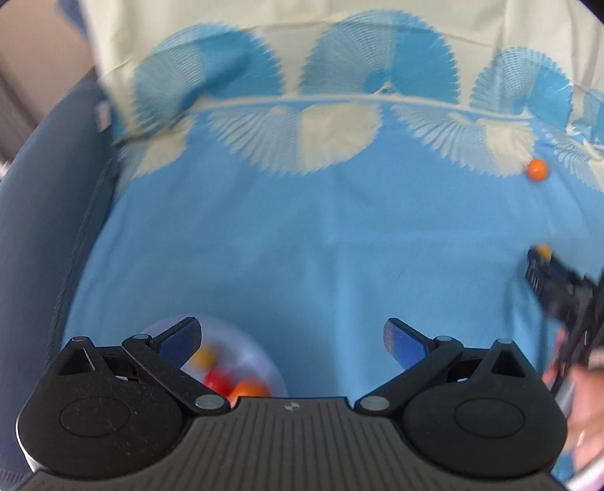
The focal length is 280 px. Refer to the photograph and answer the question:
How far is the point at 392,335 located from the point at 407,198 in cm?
24.0

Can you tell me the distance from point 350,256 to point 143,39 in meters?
0.456

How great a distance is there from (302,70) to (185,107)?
200 mm

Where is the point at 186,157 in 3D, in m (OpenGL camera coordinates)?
(-0.163, 0.144, -0.387)

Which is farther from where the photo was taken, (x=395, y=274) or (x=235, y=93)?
(x=235, y=93)

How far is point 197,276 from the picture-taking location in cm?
31.0

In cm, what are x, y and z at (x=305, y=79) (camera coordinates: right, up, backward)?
(1.7, 27.4, -38.5)

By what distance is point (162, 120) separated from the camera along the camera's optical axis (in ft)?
1.328

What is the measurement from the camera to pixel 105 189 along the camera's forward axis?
395 millimetres

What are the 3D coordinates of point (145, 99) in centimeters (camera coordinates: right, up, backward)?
(-24.9, 25.5, -36.9)

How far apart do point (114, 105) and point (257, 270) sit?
1.306ft

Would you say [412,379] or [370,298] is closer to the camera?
[412,379]

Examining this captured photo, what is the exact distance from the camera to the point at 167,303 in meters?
0.298

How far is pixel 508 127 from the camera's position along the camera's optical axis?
342 mm

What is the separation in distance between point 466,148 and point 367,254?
247mm

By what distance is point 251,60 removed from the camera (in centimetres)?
35.5

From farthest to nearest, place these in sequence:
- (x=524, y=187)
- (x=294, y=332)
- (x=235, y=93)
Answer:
(x=235, y=93), (x=524, y=187), (x=294, y=332)

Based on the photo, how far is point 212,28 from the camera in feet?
1.011

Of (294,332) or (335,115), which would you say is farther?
(335,115)

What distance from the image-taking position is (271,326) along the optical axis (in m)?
0.276

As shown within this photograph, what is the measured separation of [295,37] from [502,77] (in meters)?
0.370

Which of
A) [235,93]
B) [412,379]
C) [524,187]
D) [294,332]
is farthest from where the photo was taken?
[235,93]

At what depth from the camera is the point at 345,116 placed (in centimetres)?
39.0
